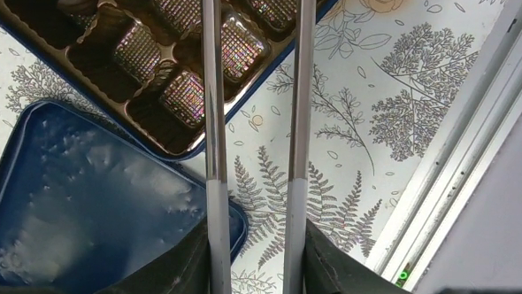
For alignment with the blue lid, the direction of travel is left.
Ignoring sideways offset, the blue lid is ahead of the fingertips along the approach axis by 9.1cm.
